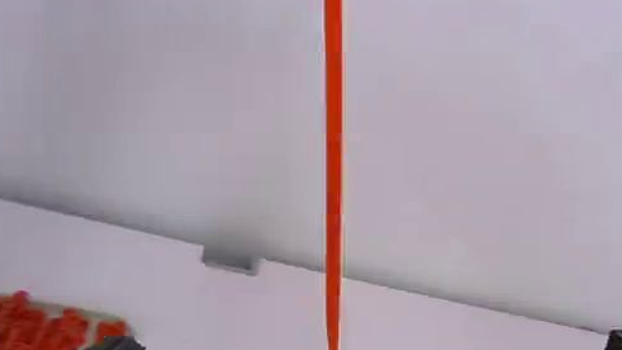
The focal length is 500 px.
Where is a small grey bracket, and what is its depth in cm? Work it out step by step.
Location: (217, 259)
Edges: (201, 255), (257, 268)
Apparent size = sqrt((257 - 201)^2 + (268 - 255)^2) = 57 px
Actual size ≈ 6.6 cm
Distance from the camera = focal length * actual size / apparent size = 500 * 6.6 / 57 = 57.9 cm
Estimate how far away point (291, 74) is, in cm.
51.9
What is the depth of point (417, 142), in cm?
57.9
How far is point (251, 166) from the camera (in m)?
0.57
